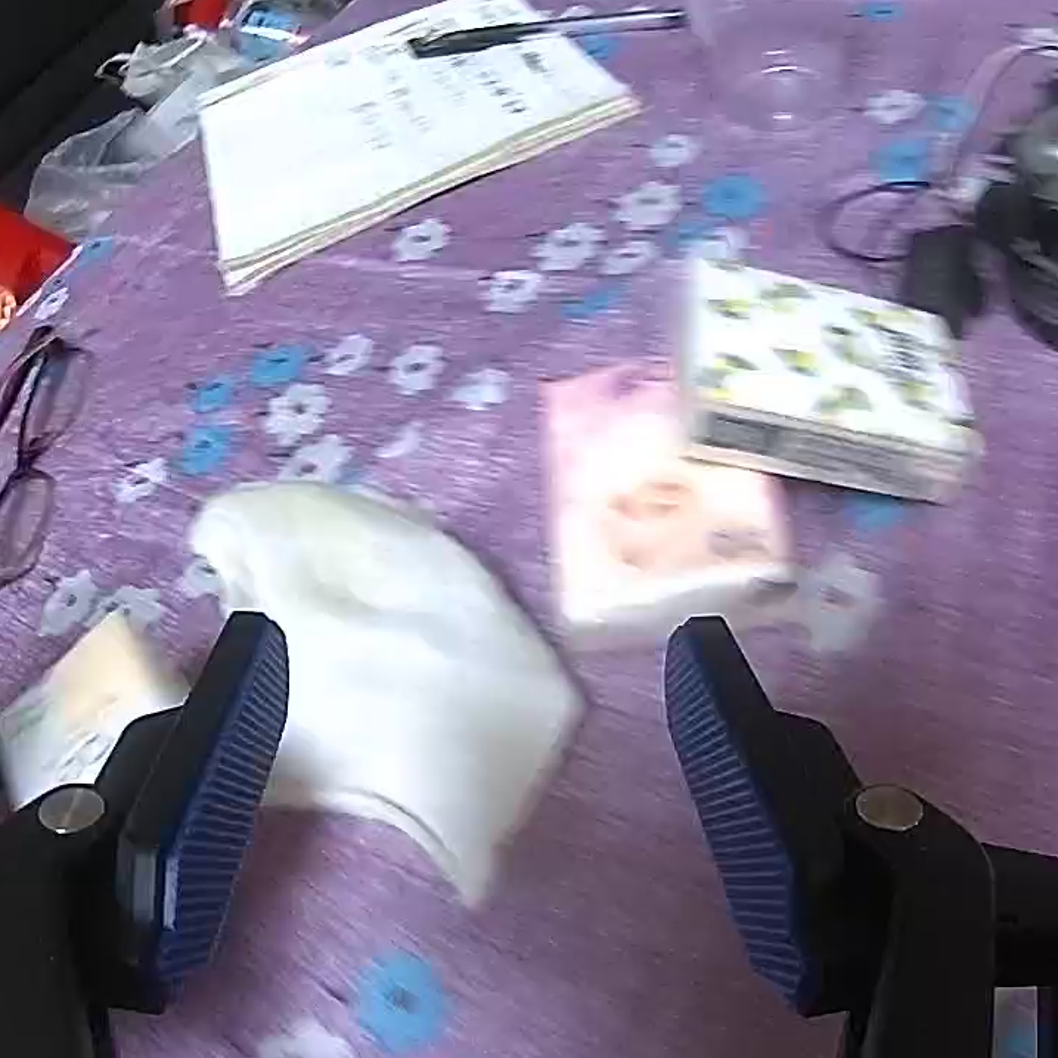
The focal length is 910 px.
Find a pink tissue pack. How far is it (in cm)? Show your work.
Location: (655, 514)
Endpoints: (544, 509), (777, 481)
Span in the image = √((777 − 544)² + (509 − 481)²) = 235 px
Real span ≈ 5.5 cm
Distance = focal length × real span ÷ span in the image = 910 × 5.5 ÷ 235 = 21.3 cm
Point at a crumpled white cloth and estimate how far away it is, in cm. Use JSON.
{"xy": [400, 676], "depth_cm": 19.9}
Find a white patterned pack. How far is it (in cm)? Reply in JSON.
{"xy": [827, 375], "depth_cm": 19.3}
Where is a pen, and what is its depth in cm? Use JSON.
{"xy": [472, 40], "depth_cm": 43.6}
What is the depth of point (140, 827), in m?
0.07
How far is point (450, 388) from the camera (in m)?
0.28
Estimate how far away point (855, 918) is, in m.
0.06
